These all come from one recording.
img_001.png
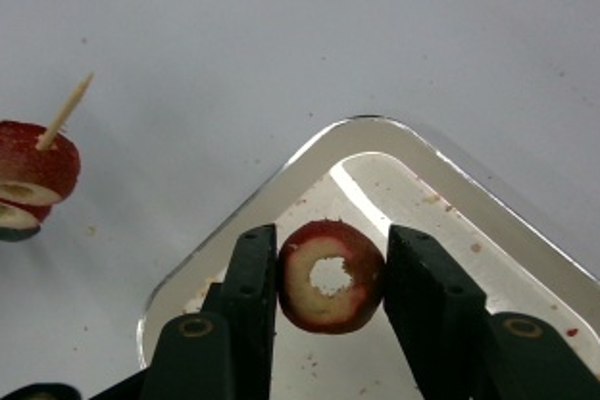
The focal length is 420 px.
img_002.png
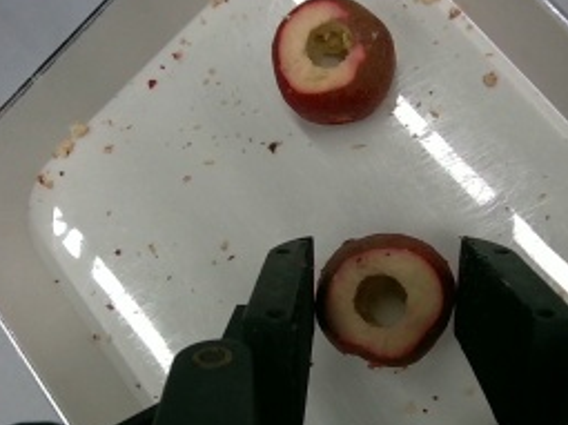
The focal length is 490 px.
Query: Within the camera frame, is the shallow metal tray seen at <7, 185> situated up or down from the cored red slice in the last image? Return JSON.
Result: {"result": "up"}
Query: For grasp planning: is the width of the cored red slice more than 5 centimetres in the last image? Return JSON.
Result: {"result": false}
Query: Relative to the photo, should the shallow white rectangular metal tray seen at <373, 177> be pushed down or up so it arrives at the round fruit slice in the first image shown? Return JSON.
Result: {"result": "down"}
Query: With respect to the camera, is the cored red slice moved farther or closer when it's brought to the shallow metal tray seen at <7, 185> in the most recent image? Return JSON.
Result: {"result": "farther"}
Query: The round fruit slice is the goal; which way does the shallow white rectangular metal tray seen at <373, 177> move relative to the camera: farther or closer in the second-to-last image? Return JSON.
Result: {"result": "closer"}
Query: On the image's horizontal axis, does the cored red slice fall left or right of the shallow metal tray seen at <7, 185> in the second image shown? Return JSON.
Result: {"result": "right"}
